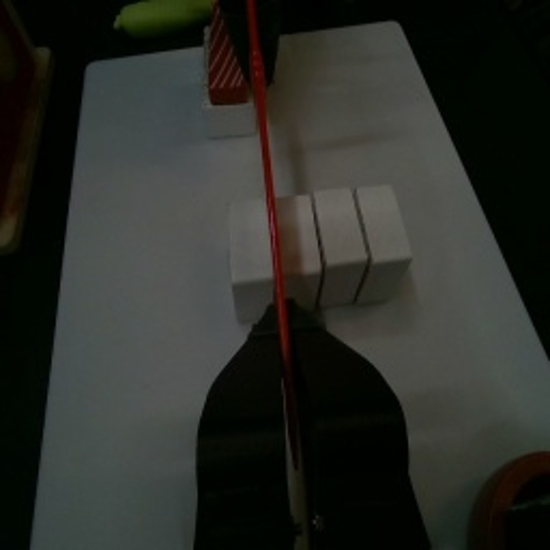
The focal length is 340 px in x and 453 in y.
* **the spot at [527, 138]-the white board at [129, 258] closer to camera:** The white board at [129, 258]
